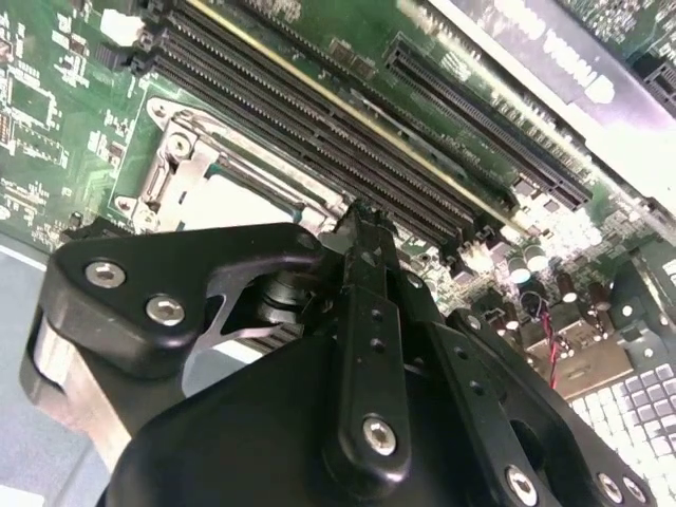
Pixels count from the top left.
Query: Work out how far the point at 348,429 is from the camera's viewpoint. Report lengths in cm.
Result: Depth: 6.1 cm.
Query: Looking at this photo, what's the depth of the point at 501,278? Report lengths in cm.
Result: Roughly 19.3 cm from the viewpoint.
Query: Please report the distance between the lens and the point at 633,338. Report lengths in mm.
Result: Around 171 mm.
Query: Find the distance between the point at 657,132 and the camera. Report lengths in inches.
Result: The camera is 2.8 in from the point at 657,132.
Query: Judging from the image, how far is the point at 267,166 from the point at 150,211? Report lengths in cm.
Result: approx 6.1 cm
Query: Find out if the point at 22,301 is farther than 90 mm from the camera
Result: yep
